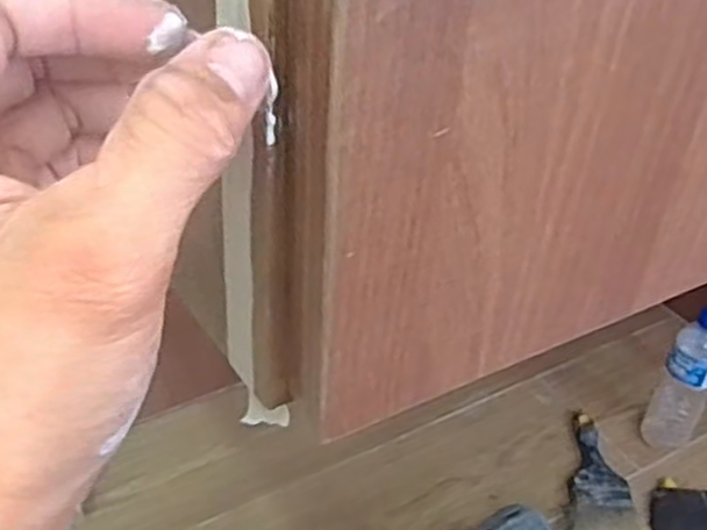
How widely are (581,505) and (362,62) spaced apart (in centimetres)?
88.0

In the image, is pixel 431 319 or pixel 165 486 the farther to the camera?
pixel 165 486

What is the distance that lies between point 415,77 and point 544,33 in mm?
40

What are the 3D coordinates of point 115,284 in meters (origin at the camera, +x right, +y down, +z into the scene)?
(-0.045, 0.004, 0.162)

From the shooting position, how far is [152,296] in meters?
0.170

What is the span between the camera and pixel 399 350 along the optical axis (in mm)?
258

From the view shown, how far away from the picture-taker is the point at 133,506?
94.4cm

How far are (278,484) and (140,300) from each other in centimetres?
87.9

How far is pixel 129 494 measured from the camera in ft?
3.135

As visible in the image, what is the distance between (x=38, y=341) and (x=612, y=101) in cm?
17.4

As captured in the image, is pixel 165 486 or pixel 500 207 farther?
pixel 165 486

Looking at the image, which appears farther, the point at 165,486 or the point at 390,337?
the point at 165,486

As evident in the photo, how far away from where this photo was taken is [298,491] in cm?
99.7

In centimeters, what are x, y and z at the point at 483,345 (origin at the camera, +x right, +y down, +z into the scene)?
(4.4, 2.8, 28.3)

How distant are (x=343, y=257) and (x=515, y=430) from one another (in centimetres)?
92.9

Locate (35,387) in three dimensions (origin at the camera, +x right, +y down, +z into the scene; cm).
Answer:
(-6.1, 2.4, 16.2)

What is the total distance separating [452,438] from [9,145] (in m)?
0.922

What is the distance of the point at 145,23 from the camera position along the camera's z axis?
204 millimetres

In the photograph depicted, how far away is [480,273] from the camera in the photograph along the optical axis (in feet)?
0.854

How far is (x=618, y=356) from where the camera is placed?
48.43 inches

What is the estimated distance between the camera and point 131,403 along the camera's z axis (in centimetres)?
17.5
